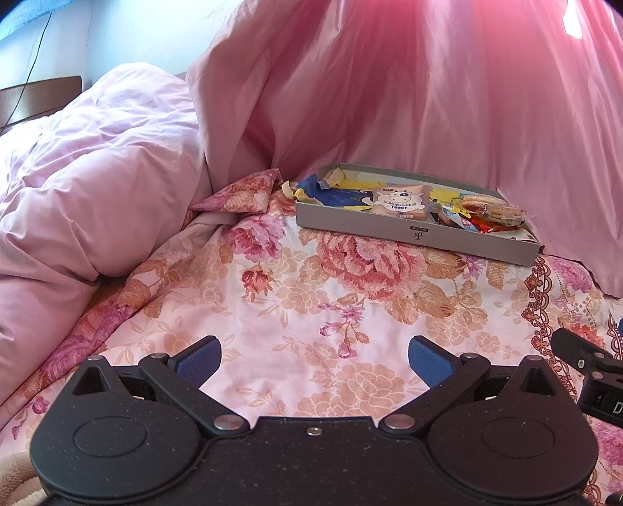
Q: How far does the camera sit from the grey tray near (412, 233)? Roughly is fine. Use a full sentence.
A: The z-distance from the camera to the grey tray near (412, 233) is 36 cm.
Q: which is deeper the point at (178, 47) or the point at (364, 250)
Use a full sentence.
A: Measured from the camera, the farther of the point at (178, 47) and the point at (364, 250) is the point at (178, 47).
Q: Estimate how far from the lens the toast packet near (400, 201) is. Roughly is fine. Use a full sentence.
A: The toast packet near (400, 201) appears at a camera distance of 41 cm.
Q: Work out how far the grey tray near (412, 233) is from the toast packet near (400, 201). Roughly is fine. Use a full sentence.
A: distance from the grey tray near (412, 233) to the toast packet near (400, 201) is roughly 8 cm
Q: Find the distance between the point at (177, 205) and the point at (111, 303). Roughly is fine. Use a full sentence.
A: The direct distance between the point at (177, 205) and the point at (111, 303) works out to 17 cm.
Q: the camera and the point at (340, 353) more than 40 cm apart?
A: No.
